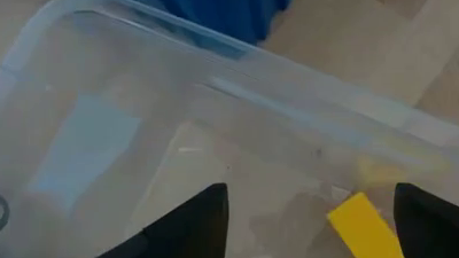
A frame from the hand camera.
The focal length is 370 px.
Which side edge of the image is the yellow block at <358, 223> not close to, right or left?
left
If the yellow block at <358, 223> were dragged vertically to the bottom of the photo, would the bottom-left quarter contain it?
no
